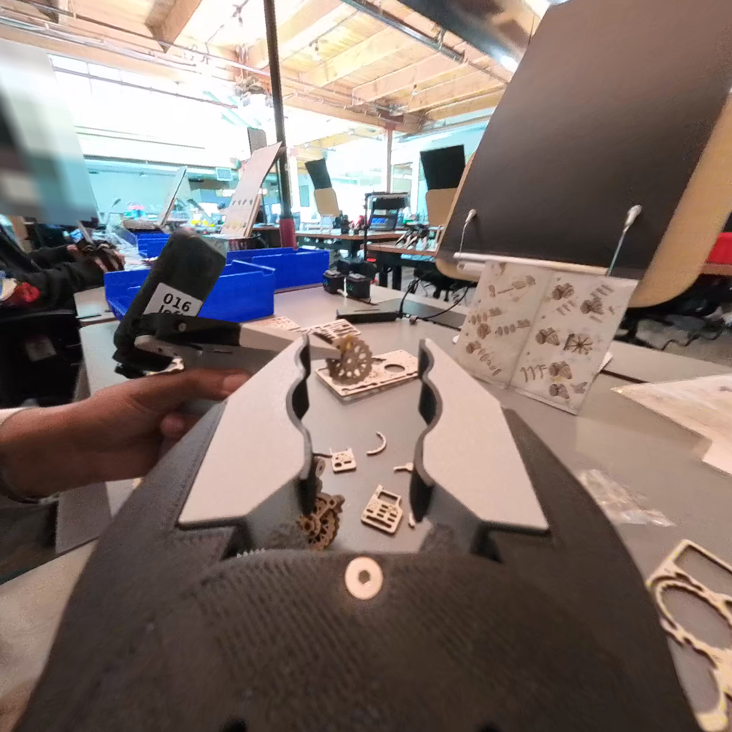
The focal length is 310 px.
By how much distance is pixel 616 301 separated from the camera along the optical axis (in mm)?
352

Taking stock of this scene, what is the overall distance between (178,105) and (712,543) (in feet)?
23.120

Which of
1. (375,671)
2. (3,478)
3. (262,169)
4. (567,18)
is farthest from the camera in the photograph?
(262,169)

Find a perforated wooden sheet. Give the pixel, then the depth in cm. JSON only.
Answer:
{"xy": [390, 374], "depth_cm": 44.9}

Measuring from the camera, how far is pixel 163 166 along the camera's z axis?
16.353 feet

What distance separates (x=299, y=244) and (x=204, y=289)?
11.829 feet

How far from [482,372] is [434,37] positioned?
589.2 cm

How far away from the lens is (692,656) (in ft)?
0.544

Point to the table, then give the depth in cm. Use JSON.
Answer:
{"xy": [594, 435], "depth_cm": 33.3}

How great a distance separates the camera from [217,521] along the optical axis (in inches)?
2.43

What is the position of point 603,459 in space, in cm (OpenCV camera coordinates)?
(23.2, 9.1, 30.1)

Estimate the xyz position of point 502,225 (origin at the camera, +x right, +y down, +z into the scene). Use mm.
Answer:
(208, -214, 468)

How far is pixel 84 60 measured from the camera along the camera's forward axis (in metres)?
4.131

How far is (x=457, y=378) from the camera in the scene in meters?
0.104

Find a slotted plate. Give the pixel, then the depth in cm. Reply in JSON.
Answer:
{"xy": [382, 511], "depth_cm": 24.7}

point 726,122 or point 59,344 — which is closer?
point 726,122

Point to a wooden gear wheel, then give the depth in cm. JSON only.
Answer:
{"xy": [352, 363], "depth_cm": 20.0}

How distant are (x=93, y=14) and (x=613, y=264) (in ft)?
23.394

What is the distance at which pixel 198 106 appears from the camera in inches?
195.22

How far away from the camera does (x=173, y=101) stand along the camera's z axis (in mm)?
4803

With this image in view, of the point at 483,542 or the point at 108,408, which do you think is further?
the point at 108,408
